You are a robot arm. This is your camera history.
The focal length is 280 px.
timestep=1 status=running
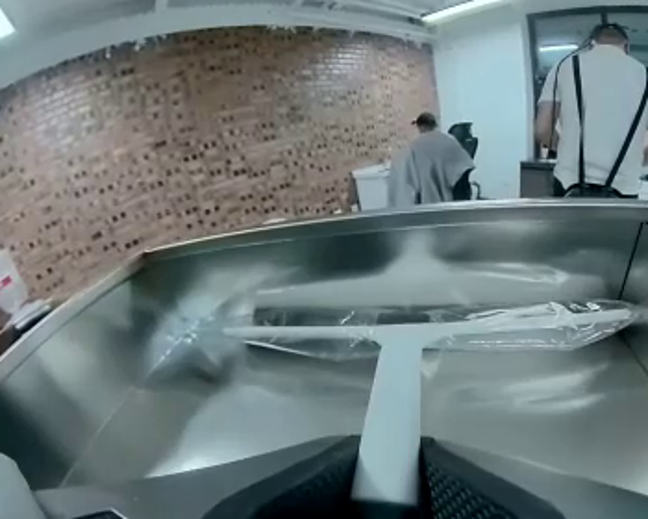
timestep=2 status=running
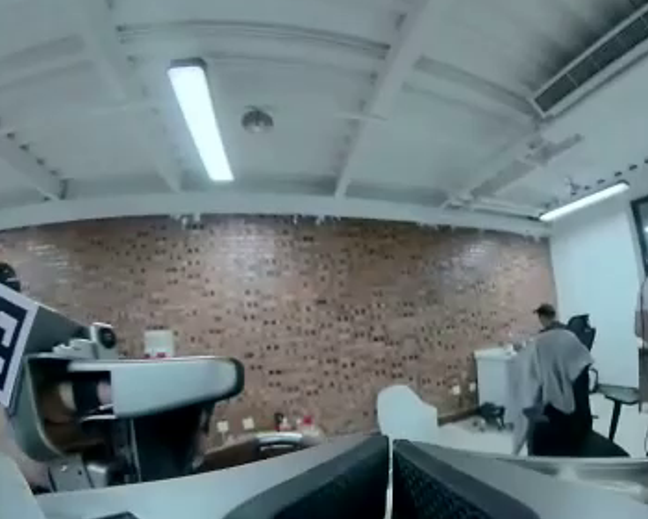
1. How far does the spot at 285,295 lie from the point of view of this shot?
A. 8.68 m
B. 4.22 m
B. 4.22 m
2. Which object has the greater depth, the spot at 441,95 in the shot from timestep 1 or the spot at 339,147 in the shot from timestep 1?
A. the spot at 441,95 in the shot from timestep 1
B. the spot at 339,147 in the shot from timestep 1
A. the spot at 441,95 in the shot from timestep 1
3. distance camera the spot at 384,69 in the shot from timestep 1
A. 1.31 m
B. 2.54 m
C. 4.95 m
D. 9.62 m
C. 4.95 m
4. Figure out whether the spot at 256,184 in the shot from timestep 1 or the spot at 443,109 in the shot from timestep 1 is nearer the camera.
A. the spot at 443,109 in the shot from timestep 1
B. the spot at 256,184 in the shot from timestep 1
B. the spot at 256,184 in the shot from timestep 1
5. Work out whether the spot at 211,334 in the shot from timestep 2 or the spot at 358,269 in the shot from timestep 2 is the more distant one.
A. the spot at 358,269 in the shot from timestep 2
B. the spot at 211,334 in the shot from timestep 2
A. the spot at 358,269 in the shot from timestep 2
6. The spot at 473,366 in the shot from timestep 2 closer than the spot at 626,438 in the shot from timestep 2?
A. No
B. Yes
A. No
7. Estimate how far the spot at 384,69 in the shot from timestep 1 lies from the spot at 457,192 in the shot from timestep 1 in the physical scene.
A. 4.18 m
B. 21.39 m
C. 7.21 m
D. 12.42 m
A. 4.18 m
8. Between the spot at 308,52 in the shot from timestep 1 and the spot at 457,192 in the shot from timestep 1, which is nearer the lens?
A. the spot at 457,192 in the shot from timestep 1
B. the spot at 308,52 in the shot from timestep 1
A. the spot at 457,192 in the shot from timestep 1
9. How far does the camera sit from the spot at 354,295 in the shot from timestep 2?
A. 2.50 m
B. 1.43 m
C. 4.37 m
C. 4.37 m
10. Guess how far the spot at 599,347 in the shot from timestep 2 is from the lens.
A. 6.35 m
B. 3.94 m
B. 3.94 m
